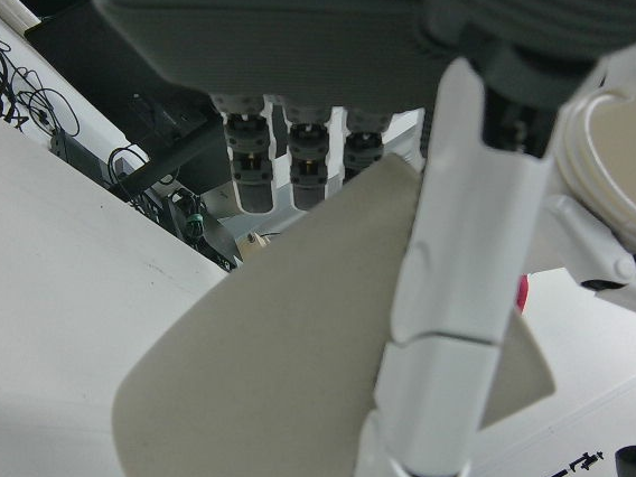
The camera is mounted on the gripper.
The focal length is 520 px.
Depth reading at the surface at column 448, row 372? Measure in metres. The surface at column 448, row 372 sits 0.083 m from the camera.
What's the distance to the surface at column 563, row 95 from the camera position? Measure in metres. The surface at column 563, row 95 lies at roughly 0.071 m from the camera.
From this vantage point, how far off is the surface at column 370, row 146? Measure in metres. The surface at column 370, row 146 appears at a camera distance of 0.185 m.
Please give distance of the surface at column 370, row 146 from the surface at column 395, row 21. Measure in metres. distance from the surface at column 370, row 146 to the surface at column 395, row 21 is roughly 0.109 m
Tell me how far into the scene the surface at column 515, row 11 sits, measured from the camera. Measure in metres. The surface at column 515, row 11 lies at roughly 0.061 m from the camera.
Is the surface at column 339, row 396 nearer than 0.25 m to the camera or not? yes
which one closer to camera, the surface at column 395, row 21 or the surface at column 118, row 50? Comparing how far the surface at column 395, row 21 and the surface at column 118, row 50 are from the camera, the nearer is the surface at column 395, row 21.
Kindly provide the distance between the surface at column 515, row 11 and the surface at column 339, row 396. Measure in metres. In the real scene, the surface at column 515, row 11 and the surface at column 339, row 396 are separated by 0.082 m, point to point.
